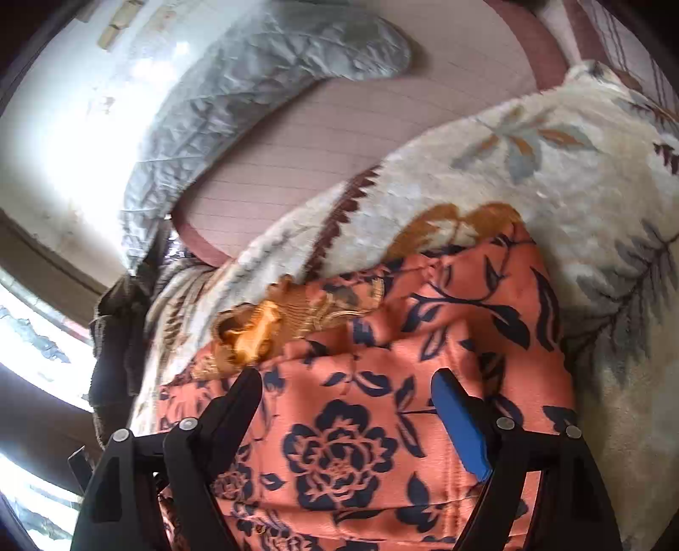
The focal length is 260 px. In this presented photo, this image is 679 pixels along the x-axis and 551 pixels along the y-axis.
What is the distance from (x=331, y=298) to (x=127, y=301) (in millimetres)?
597

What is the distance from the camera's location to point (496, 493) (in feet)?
0.140

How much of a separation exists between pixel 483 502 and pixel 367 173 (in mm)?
328

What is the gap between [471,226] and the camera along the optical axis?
17.1 centimetres

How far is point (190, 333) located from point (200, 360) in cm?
11.6

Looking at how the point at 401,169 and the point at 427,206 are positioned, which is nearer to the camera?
the point at 427,206

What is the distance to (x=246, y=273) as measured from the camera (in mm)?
343

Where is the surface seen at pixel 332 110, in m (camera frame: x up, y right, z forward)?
(0.228, -0.015, 0.261)

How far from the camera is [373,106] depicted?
254 millimetres

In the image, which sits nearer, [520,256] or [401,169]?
[520,256]

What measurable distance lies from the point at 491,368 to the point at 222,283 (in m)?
0.389

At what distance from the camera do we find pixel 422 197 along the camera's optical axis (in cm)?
21.5

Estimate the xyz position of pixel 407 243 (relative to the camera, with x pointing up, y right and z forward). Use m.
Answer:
(0.043, 0.050, 0.202)

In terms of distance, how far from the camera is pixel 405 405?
129mm

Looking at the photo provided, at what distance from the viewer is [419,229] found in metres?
0.201

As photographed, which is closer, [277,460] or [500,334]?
[500,334]

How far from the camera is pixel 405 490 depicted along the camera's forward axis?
104mm
